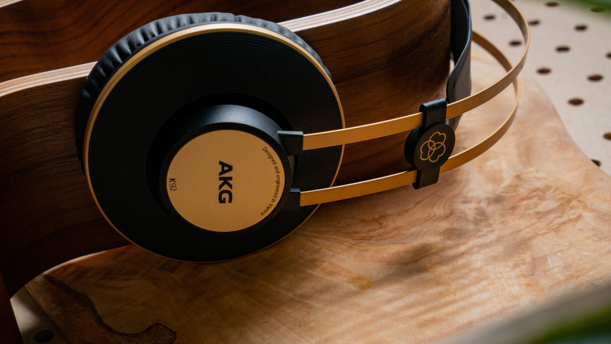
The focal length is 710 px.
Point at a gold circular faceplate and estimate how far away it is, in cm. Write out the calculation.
Position in the image: (225, 180)
Opposite edges: (165, 186), (284, 175)
Apparent size = sqrt((284 - 165)^2 + (186 - 175)^2) = 120 px
Actual size: about 4.4 cm
Depth = focal length * actual size / apparent size = 710 * 4.4 / 120 = 26.0 cm
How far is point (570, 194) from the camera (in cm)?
31.8
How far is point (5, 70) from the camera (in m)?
0.34
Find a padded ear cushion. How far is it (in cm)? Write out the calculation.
Position in the image: (149, 38)
Opposite edges: (83, 86), (275, 23)
Apparent size = sqrt((275 - 83)^2 + (86 - 23)^2) = 202 px
Actual size: about 7.3 cm
Depth = focal length * actual size / apparent size = 710 * 7.3 / 202 = 25.7 cm
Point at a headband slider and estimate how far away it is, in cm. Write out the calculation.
Position in the image: (430, 143)
Opposite edges: (421, 186), (438, 99)
Apparent size = sqrt((438 - 421)^2 + (186 - 99)^2) = 89 px
Actual size: about 3.5 cm
Depth = focal length * actual size / apparent size = 710 * 3.5 / 89 = 27.9 cm
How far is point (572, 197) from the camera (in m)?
0.32
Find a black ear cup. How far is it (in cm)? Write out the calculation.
Position in the image: (190, 87)
Opposite edges: (91, 186), (320, 61)
Apparent size = sqrt((320 - 91)^2 + (186 - 61)^2) = 261 px
Actual size: about 9.5 cm
Depth = focal length * actual size / apparent size = 710 * 9.5 / 261 = 25.8 cm
